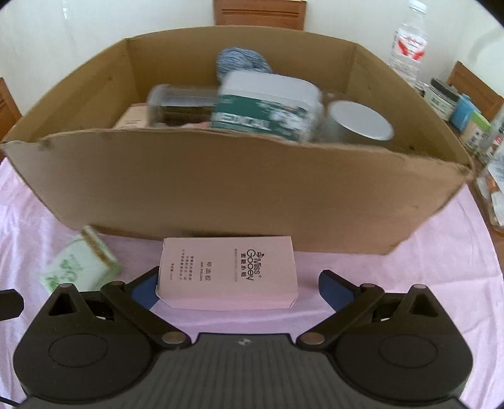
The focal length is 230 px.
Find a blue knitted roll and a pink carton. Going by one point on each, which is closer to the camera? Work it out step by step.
Blue knitted roll: pixel (233, 58), depth ≈ 19.9 cm
Pink carton: pixel (214, 273), depth ≈ 11.4 cm
Compare the depths: 11.4 < 19.9
Closer to the camera: pink carton
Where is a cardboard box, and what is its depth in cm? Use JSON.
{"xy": [175, 182], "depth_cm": 10.0}
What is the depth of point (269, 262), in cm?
11.7
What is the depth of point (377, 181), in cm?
8.8
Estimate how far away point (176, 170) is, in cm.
9.2
